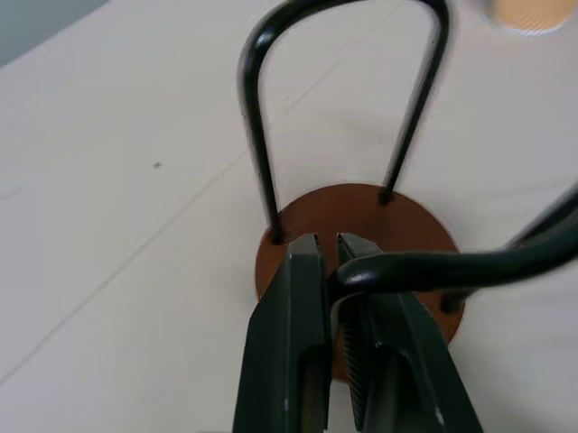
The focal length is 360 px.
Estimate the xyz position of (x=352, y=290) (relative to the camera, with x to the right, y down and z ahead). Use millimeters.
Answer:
(12, 14, 68)

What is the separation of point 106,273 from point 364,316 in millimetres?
234

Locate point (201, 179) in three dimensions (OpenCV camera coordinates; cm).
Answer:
(-6.7, -2.9, 27.6)

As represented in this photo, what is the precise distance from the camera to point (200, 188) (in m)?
0.271

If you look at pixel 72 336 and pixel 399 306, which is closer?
pixel 399 306

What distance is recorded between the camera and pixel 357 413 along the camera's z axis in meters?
0.074

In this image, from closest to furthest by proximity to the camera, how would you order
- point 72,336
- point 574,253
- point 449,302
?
1. point 574,253
2. point 449,302
3. point 72,336

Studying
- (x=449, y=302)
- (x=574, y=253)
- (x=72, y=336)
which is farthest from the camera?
(x=72, y=336)

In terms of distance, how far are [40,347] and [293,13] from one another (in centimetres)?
25.8

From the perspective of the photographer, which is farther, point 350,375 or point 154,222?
point 154,222

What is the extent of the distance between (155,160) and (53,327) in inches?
5.77

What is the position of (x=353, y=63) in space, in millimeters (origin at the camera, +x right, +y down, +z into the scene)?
(57, -136, 312)

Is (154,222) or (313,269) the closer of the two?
(313,269)

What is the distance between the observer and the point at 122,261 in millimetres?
252

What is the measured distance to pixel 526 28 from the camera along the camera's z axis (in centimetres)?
27.7

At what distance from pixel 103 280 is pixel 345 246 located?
21.9cm

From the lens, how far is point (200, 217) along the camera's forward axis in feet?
0.838

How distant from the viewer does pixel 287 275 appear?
2.82 inches

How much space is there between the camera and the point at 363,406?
70mm

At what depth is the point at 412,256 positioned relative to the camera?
65mm

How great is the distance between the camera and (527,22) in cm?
27.3
